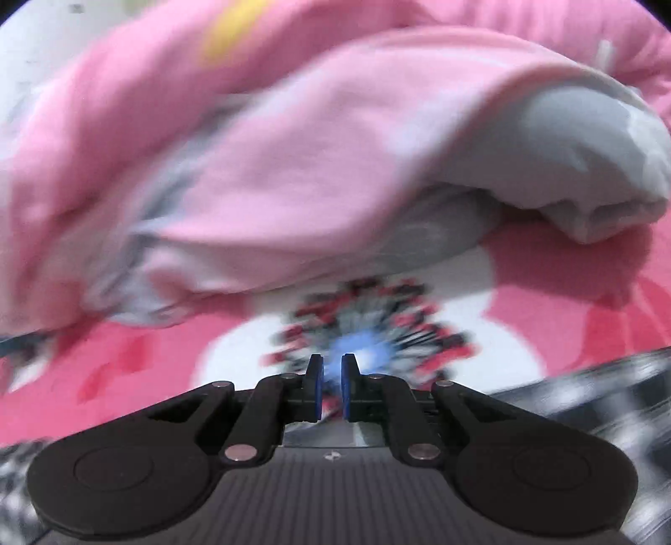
estimated depth of pixel (406, 157):
135 millimeters
distance camera to pixel (503, 185):
162 millimeters
farther target (pixel (105, 328), pixel (245, 329)):
Pixel (105, 328)
lens-to-pixel (588, 260) distance:
174 millimeters
distance from camera to pixel (176, 57):
158 millimeters
